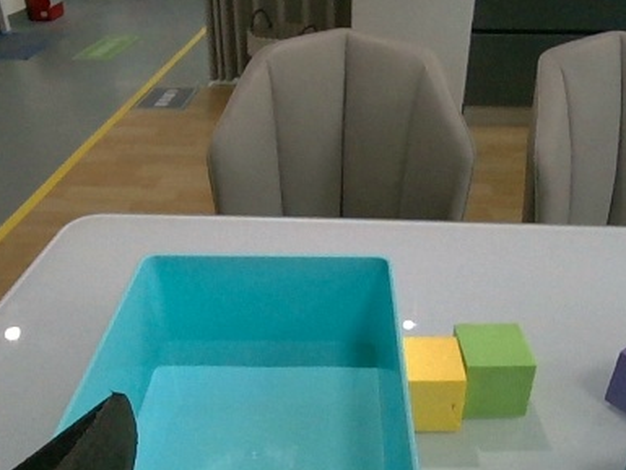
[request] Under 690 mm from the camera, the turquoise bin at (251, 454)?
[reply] Yes
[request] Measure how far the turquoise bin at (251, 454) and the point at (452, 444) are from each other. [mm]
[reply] 171 mm
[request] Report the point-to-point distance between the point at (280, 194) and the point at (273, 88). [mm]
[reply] 170 mm
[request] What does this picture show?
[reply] An open turquoise bin sits on a white table beside yellow, green and dark purple-blue blocks, with grey upholstered chairs behind the table.
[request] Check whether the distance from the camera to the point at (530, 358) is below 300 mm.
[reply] No
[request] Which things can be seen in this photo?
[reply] Open bin, blocks, white table, grey chairs
